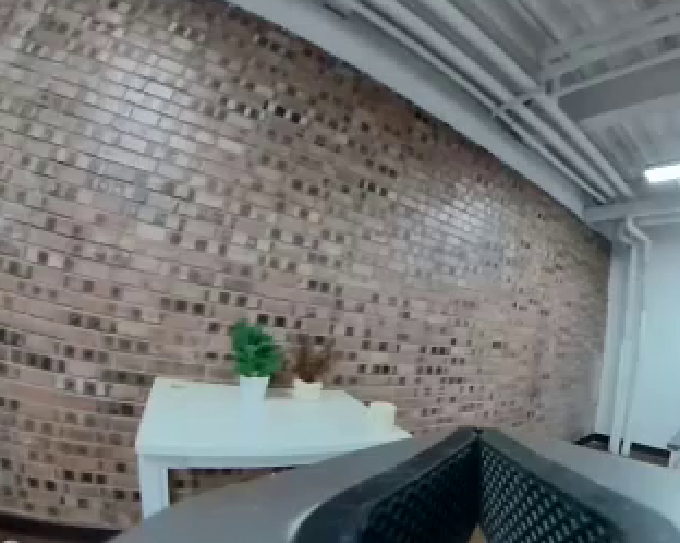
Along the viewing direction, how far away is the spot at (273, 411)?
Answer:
about 115.1 centimeters
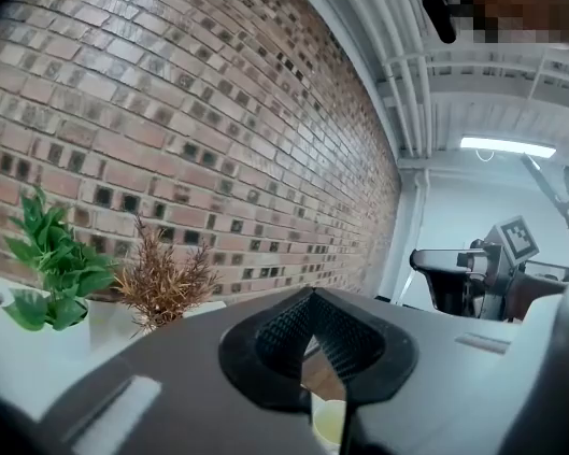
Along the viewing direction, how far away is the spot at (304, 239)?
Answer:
about 84.2 centimeters
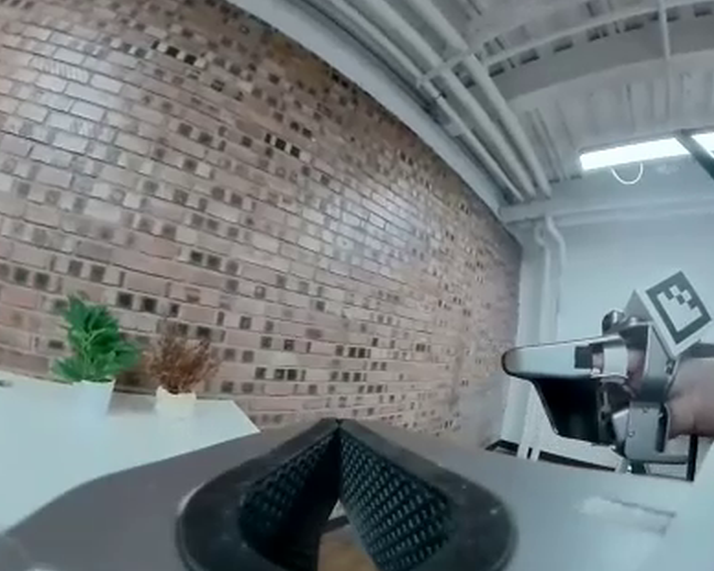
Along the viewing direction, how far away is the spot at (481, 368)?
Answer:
about 227.9 centimeters
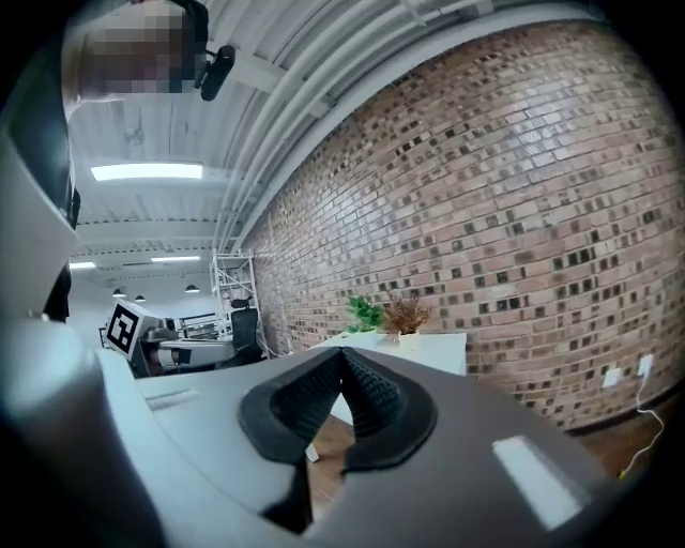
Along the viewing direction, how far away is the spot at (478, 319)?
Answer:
about 58.5 centimeters
